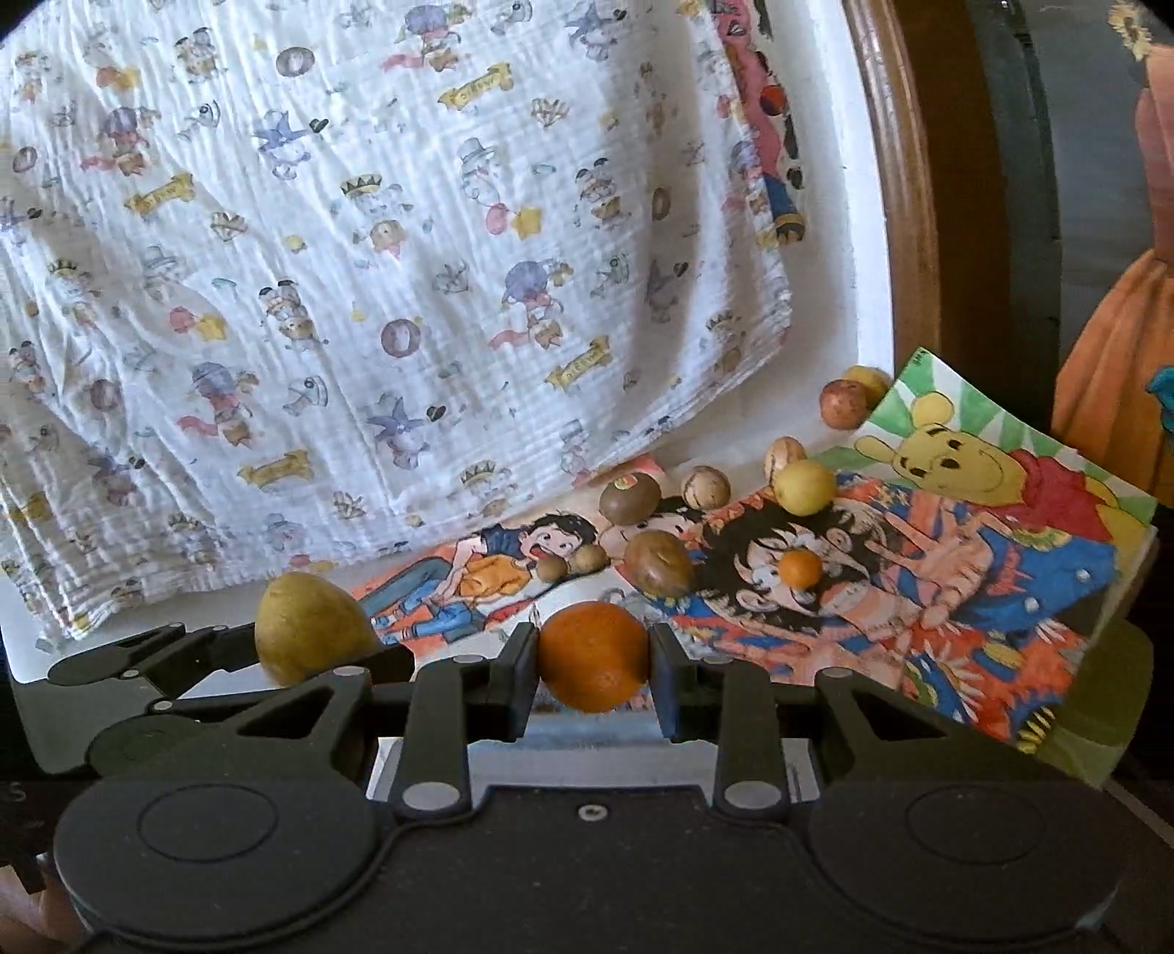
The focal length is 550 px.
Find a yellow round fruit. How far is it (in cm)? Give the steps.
Location: (805, 485)
Edge pixels: (792, 462), (817, 512)
Size in pixels = √((817 − 792)² + (512 − 462)²) = 56 px
Actual size ≈ 5.4 cm
Depth = focal length × actual size ÷ size in pixels = 550 × 5.4 ÷ 56 = 53.0 cm
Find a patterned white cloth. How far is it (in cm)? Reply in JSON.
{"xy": [344, 282], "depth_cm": 41.3}
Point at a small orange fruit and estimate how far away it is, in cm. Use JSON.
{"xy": [800, 568], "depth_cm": 42.4}
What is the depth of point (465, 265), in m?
0.44
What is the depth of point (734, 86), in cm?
45.8
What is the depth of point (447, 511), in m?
0.53
